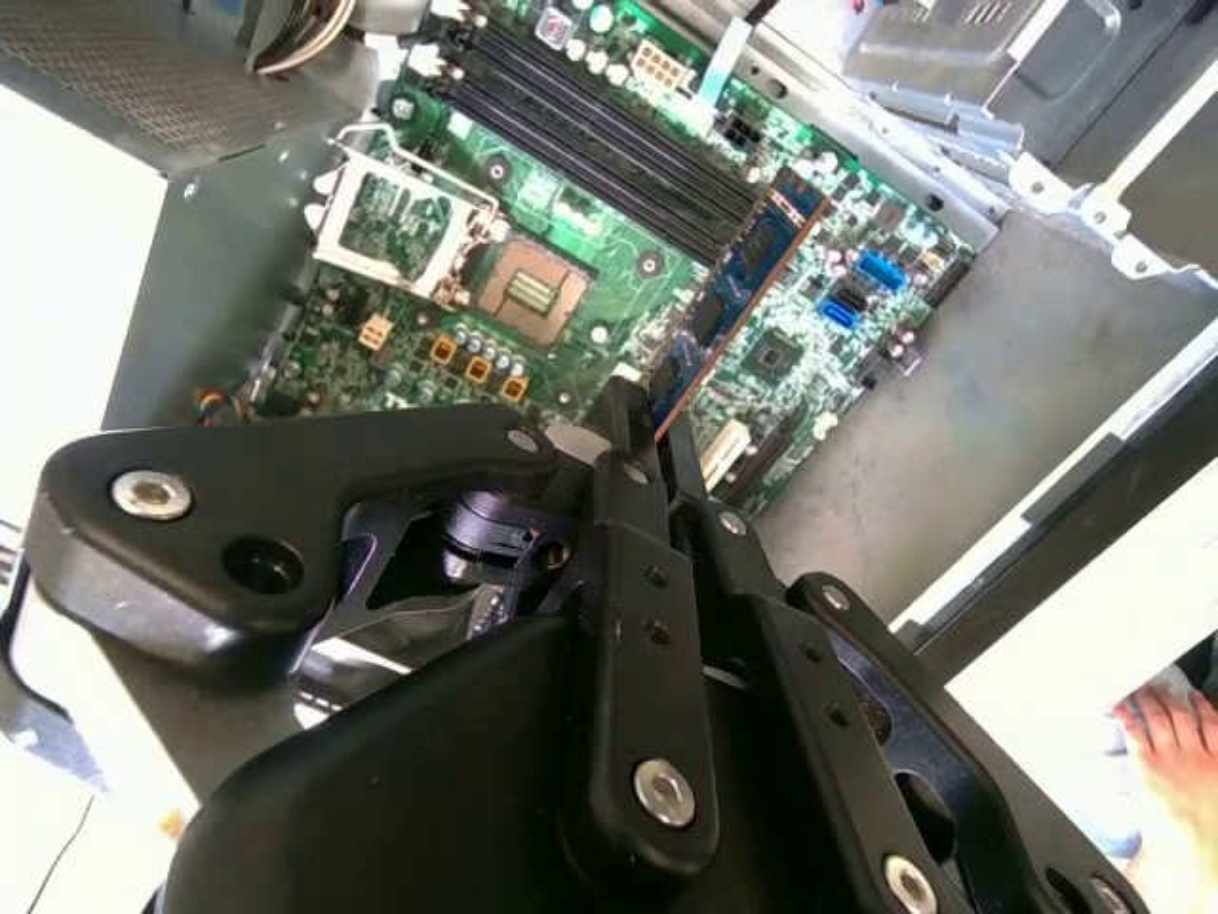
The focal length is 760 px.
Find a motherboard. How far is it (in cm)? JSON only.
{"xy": [543, 214], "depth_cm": 32.1}
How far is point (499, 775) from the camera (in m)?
0.065
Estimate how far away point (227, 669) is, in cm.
6.6
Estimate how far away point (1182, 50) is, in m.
0.278
